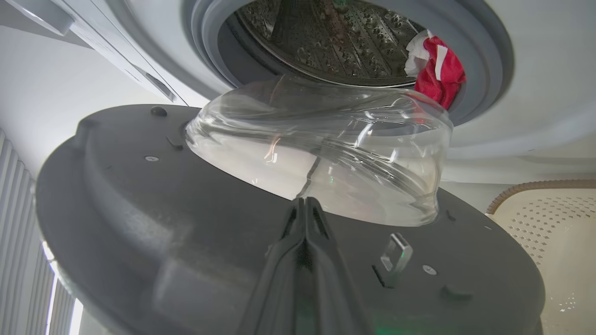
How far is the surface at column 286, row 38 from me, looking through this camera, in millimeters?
394 millimeters.
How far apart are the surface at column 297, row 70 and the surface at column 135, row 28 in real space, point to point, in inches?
9.5 inches.
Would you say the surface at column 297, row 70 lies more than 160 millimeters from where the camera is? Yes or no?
Yes.
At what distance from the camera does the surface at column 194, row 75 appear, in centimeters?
29.7 centimeters.
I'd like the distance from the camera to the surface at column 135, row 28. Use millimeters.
199 millimeters.
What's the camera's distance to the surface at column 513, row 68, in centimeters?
13.9 centimeters.
